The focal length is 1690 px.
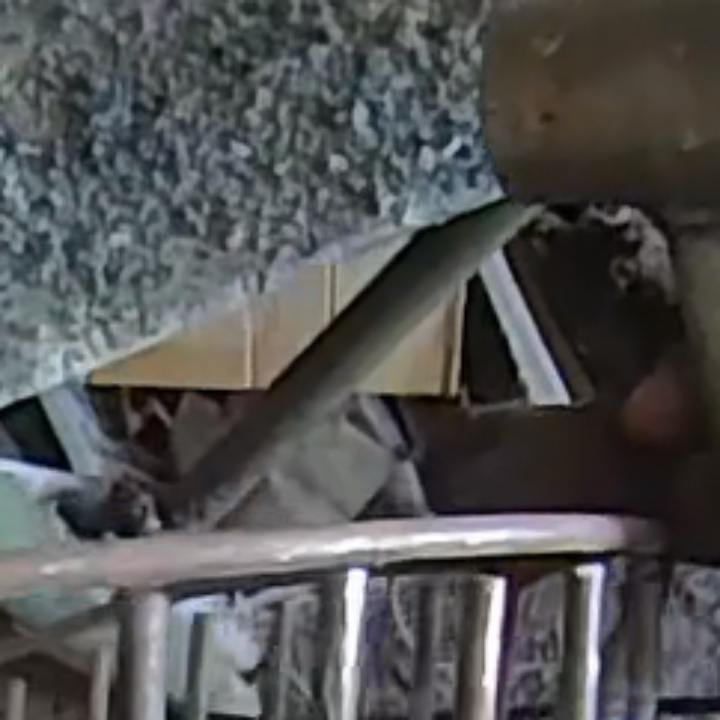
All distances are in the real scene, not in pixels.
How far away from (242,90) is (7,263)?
0.253 feet

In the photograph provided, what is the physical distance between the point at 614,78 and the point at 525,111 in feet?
0.04

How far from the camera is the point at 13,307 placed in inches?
17.57

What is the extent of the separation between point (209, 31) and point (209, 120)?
0.03 meters

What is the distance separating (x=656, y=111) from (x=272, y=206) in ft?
0.76

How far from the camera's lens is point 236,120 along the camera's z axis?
0.46m

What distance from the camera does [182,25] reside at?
1.551ft

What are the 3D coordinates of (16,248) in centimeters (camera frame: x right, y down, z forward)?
(-8.9, -2.9, 45.3)

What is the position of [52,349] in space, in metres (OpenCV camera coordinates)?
(-0.078, -0.002, 0.441)

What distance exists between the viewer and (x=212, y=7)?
0.47m

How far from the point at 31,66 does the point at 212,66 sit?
1.94 inches

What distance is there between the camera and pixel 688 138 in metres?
0.23

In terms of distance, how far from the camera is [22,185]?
45.9 centimetres

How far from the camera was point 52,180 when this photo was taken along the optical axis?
0.46 m

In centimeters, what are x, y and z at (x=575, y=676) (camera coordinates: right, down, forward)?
(3.0, 4.4, 23.1)

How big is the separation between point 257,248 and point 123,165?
44 millimetres

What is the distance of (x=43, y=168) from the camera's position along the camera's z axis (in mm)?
460

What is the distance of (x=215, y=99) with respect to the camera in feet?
1.52
